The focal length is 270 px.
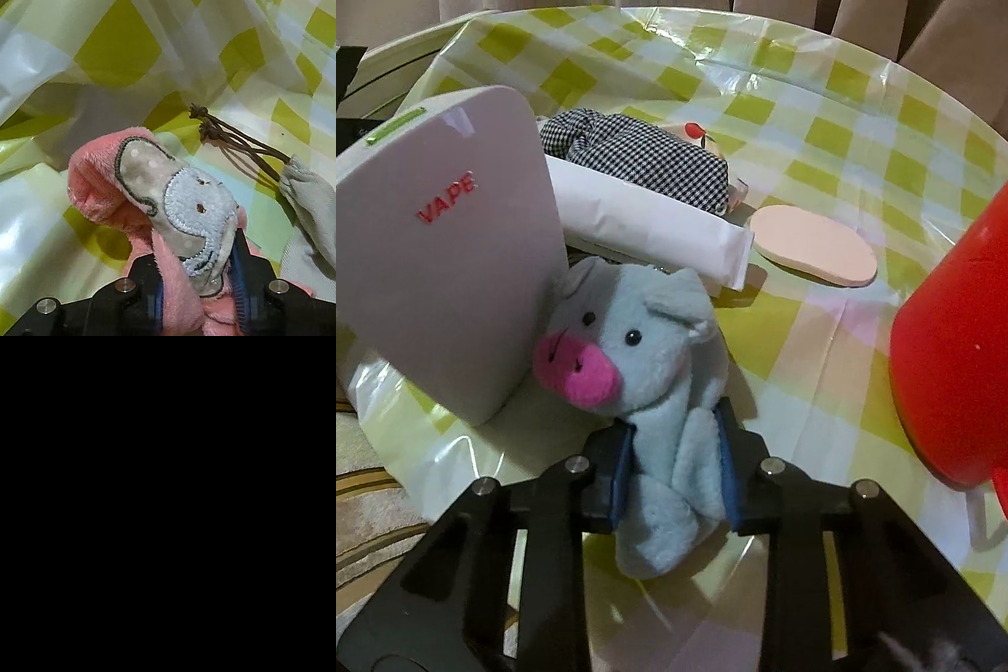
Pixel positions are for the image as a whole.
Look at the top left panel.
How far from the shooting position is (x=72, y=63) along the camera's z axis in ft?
0.402

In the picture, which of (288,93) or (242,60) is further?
(288,93)

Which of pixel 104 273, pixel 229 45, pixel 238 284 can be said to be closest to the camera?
pixel 238 284

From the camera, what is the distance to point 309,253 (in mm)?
172

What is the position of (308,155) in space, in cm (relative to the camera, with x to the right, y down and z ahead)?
(15.1, -1.4, 26.0)

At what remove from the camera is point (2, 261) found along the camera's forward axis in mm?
99

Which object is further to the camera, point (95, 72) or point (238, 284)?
point (95, 72)

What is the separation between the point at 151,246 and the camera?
0.098 metres

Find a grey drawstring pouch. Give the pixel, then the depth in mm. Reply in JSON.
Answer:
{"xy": [313, 212], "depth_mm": 164}

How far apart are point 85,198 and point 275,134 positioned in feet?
0.731

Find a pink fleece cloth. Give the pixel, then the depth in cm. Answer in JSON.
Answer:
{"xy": [101, 186], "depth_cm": 9.8}

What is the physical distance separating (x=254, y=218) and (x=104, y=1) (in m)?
0.177

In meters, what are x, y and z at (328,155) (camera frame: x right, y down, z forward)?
(0.189, -0.015, 0.274)

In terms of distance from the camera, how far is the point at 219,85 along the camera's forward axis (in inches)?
9.75

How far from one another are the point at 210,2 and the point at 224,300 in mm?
214

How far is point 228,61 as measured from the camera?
0.240 meters

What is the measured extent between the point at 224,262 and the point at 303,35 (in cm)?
39.1

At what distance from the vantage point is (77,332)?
6.5 centimetres

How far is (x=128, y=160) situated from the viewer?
95 mm
